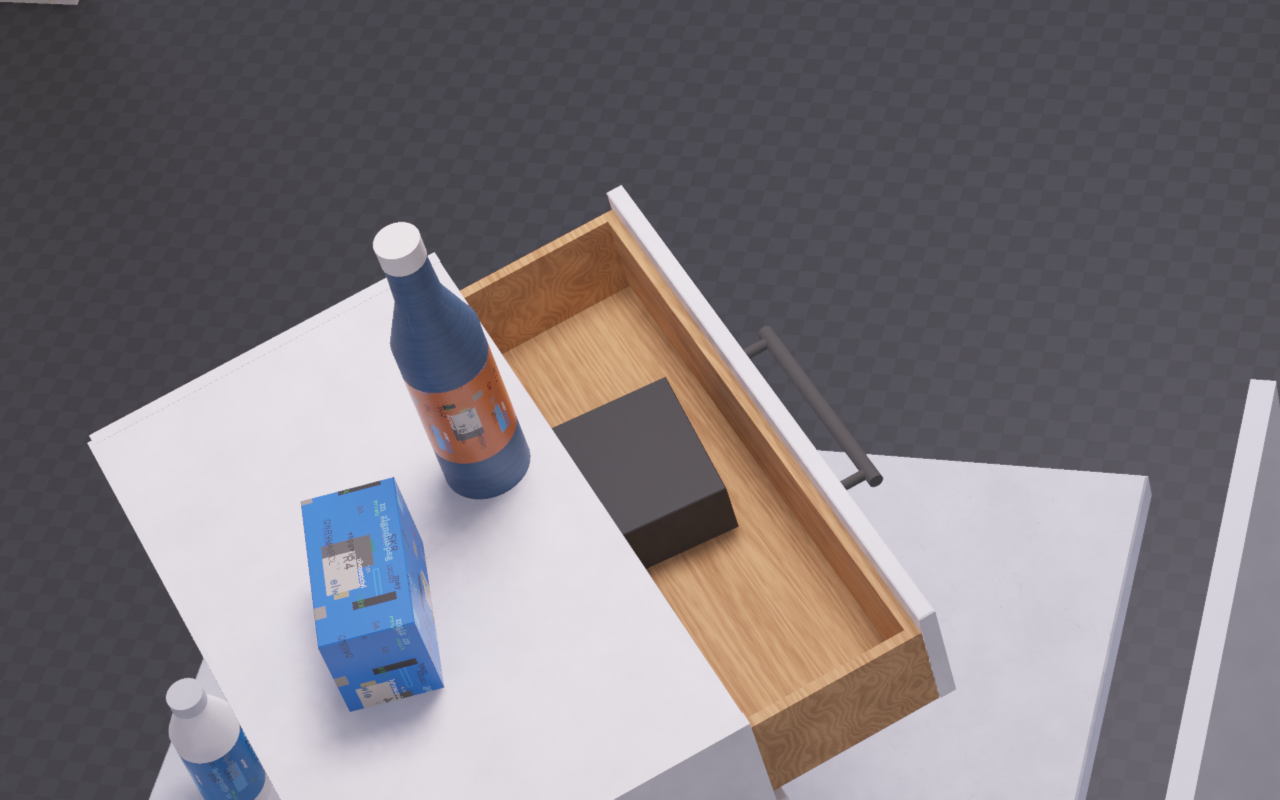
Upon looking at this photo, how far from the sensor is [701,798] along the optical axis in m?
2.332

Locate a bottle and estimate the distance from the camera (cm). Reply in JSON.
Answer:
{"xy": [450, 373], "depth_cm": 236.2}

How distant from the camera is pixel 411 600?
2328 millimetres

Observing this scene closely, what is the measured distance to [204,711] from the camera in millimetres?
2914

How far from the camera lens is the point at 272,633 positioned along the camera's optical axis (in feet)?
7.973

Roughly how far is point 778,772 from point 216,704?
69.1 cm

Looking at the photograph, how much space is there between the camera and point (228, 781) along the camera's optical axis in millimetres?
2958

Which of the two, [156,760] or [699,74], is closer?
[156,760]

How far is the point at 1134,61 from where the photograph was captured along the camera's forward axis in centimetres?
444.2

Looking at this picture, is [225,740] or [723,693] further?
[225,740]

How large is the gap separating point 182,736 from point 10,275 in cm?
181.0

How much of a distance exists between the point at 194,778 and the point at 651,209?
163.4 centimetres

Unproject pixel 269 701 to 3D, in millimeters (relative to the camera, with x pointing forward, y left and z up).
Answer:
(2396, 240, -195)

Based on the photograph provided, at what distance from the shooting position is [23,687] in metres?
4.213

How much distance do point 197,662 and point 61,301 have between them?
619 millimetres

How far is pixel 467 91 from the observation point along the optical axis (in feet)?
15.278

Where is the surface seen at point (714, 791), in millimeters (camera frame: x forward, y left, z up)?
(2333, -47, -247)

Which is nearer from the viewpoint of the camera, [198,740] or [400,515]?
[400,515]
